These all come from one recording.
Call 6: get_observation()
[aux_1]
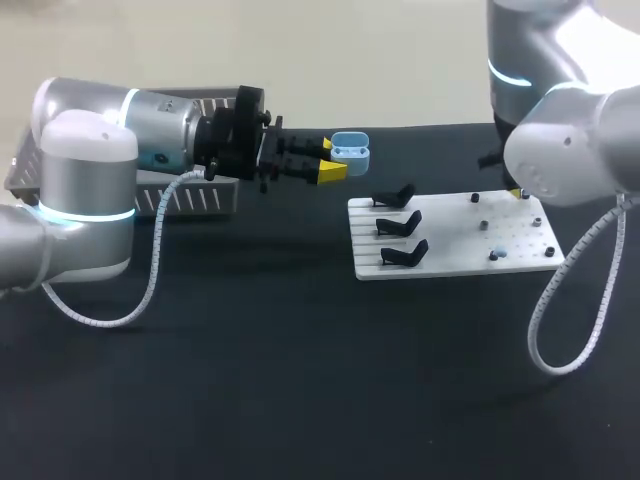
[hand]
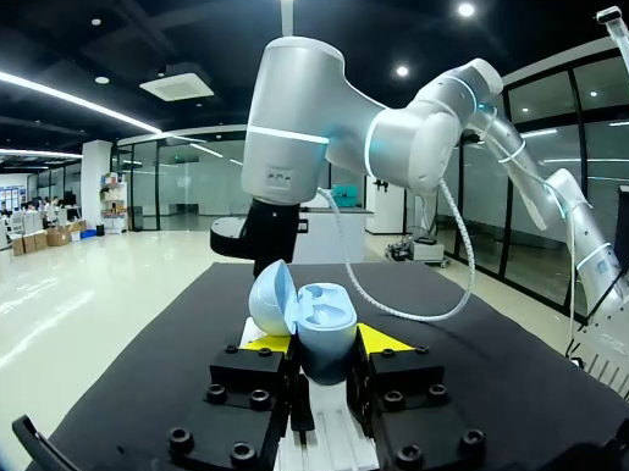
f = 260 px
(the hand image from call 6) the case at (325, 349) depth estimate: 0.10 metres
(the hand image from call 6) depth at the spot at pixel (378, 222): 4.63 metres
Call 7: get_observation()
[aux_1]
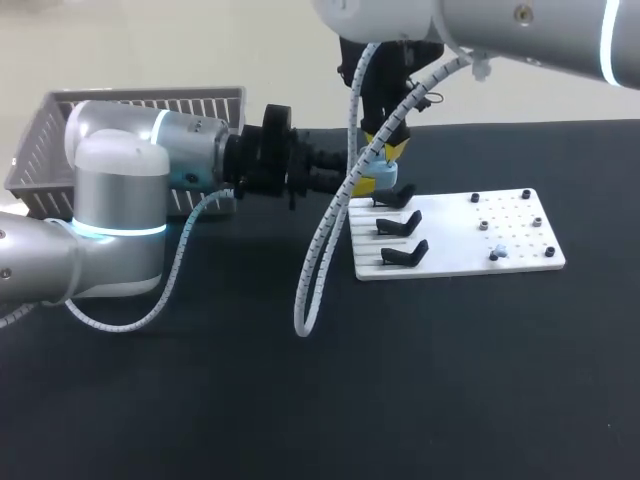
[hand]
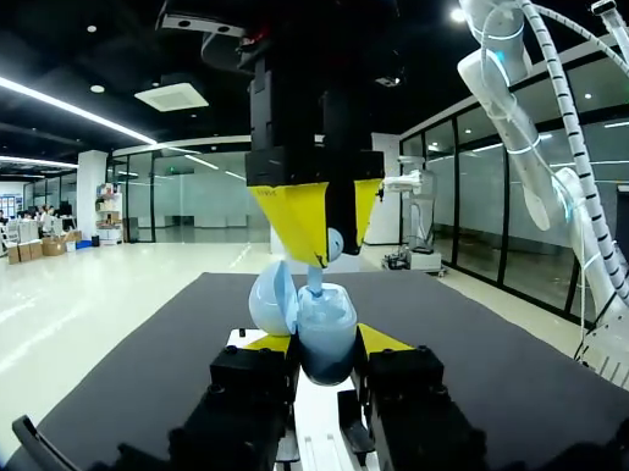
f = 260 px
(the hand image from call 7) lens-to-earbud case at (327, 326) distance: 0.10 metres
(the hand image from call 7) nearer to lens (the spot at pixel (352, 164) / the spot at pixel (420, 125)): the spot at pixel (352, 164)
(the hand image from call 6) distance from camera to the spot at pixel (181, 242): 3.88 metres
